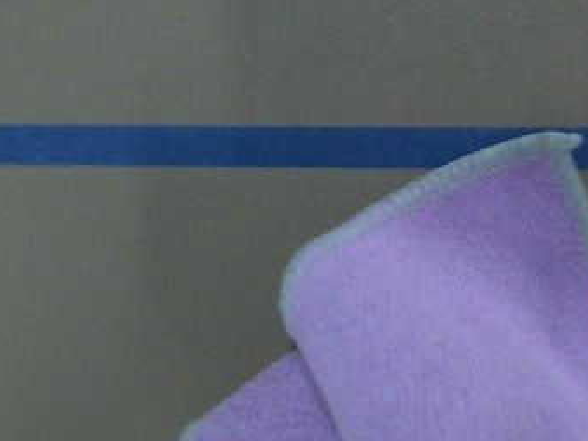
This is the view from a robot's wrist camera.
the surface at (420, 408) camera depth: 0.180 metres
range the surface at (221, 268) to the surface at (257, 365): 0.027 metres
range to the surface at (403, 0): 0.192 metres
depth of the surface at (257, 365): 0.209 metres
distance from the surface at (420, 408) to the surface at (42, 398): 0.103 metres
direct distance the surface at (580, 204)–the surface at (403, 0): 0.065 metres
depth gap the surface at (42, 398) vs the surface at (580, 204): 0.031 metres
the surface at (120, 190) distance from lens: 0.209 metres
